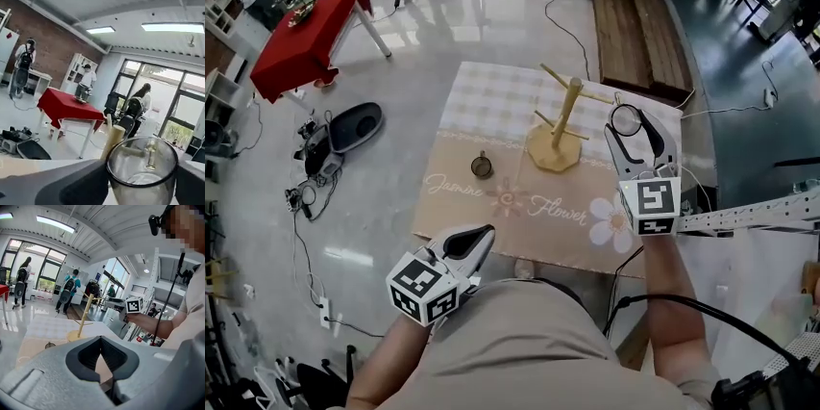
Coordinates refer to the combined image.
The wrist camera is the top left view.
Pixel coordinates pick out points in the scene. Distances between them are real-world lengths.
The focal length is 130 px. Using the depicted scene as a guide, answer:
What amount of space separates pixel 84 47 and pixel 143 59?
7.882ft

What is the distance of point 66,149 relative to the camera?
2.056m

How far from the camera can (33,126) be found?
2.296 metres

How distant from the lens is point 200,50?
231.8 centimetres

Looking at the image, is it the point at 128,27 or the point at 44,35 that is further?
the point at 44,35

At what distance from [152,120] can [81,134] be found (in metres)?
1.749

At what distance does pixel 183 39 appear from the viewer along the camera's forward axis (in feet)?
7.646

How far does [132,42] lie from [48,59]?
2926 mm

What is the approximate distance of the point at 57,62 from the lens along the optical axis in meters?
4.675

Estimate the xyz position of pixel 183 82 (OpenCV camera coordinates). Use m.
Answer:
(2.295, -0.589, 3.120)

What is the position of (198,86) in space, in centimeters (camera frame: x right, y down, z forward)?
(255.9, -46.5, 278.9)

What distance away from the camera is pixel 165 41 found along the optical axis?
2.858 metres

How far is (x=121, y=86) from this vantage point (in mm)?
4799

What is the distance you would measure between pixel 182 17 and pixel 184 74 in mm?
1847

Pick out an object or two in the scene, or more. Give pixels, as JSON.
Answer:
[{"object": "clear cup", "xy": [142, 183]}]

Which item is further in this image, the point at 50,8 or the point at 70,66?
the point at 70,66

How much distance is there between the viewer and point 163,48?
10.826 feet

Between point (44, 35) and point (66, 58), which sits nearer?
point (44, 35)
